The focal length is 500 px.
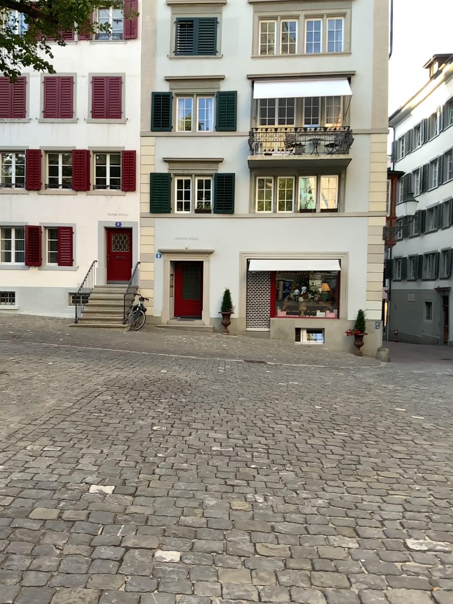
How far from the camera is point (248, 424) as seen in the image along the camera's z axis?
4957 mm

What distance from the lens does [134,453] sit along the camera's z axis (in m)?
3.91

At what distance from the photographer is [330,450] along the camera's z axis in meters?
4.35

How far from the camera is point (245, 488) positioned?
11.0 feet

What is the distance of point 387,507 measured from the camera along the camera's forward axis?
3.21 m

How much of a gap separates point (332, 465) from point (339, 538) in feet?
4.11

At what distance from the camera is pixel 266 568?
237cm

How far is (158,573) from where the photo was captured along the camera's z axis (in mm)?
2289

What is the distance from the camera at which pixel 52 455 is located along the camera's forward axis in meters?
3.72

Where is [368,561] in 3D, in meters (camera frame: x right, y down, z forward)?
(0.72, 1.34, 2.53)

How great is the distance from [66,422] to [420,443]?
328cm

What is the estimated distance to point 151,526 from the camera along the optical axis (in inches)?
108

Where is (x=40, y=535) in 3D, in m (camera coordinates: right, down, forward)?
(-0.95, 1.24, 2.59)

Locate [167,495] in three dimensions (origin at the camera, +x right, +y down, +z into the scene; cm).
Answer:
(-37, 126, 317)
